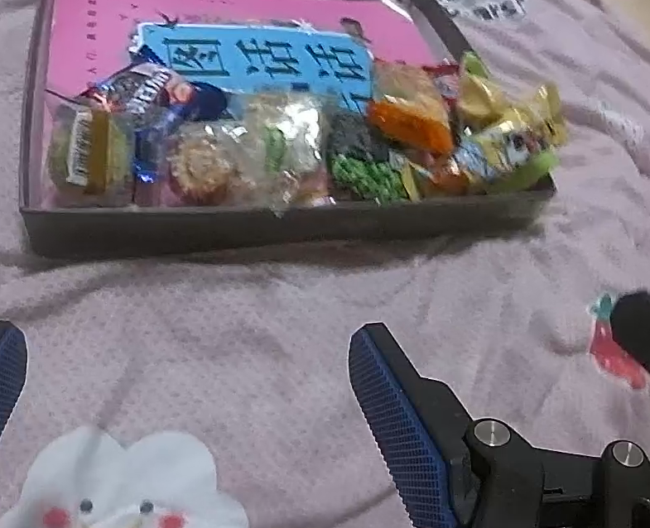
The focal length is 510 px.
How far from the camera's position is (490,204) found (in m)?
0.275

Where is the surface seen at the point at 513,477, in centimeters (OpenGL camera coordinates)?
(3.2, -3.5, -7.5)

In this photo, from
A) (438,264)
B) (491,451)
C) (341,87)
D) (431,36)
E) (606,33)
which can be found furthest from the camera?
(606,33)

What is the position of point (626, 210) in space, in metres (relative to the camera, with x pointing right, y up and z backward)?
(0.240, 0.031, -0.349)

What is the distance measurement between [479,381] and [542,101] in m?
0.157

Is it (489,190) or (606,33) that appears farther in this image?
(606,33)

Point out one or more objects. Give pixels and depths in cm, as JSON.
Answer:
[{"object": "wrapped snacks", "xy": [286, 141], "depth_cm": 23.6}, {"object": "shallow dark cardboard box", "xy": [270, 219], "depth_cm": 22.1}, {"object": "dark blue wrapper", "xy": [162, 98], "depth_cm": 23.3}, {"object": "blue title panel", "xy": [252, 58], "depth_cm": 30.5}]

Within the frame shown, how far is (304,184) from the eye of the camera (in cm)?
24.1

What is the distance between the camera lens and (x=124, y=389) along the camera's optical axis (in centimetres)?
18.7

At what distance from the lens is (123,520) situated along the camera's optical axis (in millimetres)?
165

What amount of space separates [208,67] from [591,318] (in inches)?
11.30

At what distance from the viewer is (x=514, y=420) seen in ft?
0.795

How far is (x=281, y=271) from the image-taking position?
23.9 cm

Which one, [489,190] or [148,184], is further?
[489,190]

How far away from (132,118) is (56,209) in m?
0.066

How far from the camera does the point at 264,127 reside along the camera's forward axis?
9.21 inches

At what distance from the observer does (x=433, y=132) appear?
0.267 m

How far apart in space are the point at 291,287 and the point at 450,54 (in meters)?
0.248
